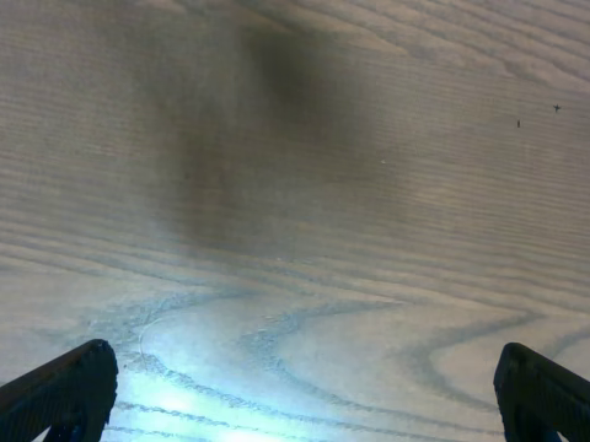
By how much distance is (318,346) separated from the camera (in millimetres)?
265

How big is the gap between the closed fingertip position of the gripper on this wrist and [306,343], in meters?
0.176

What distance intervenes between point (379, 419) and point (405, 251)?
116mm

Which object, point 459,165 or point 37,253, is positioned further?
point 459,165

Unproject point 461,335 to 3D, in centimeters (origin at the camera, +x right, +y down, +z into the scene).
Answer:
(11.9, 8.2, 28.2)

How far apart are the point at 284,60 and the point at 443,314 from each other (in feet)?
0.690

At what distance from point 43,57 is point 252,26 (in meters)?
0.134

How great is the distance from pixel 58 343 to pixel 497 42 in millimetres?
372

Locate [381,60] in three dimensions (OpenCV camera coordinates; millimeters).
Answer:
(63, -116, 288)

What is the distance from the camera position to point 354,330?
0.270m

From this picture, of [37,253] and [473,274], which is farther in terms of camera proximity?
[473,274]

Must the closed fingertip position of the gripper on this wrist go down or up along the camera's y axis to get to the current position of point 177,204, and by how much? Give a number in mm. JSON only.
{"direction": "up", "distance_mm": 45}

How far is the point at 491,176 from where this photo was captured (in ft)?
0.969

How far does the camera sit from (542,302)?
29.5 cm

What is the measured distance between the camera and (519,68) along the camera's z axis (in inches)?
12.06

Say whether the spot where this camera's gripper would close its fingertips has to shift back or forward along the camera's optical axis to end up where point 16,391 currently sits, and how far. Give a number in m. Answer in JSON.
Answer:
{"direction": "back", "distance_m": 0.027}

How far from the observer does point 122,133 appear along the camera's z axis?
0.835 ft

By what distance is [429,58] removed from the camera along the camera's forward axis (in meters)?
0.294

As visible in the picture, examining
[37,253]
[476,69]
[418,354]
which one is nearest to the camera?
[37,253]

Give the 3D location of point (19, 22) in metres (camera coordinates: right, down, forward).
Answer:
(-0.172, -0.124, 0.250)

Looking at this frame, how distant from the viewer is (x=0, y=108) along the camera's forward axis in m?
0.244

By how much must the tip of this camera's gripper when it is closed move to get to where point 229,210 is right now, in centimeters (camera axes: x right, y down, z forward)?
(-4.3, -4.1, 16.7)

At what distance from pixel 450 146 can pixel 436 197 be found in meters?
0.039

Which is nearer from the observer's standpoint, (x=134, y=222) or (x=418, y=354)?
(x=134, y=222)

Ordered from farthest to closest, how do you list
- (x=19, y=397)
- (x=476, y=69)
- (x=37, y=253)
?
(x=476, y=69) → (x=37, y=253) → (x=19, y=397)

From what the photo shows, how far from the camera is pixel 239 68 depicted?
27.0cm

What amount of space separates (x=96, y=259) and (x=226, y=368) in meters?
0.106
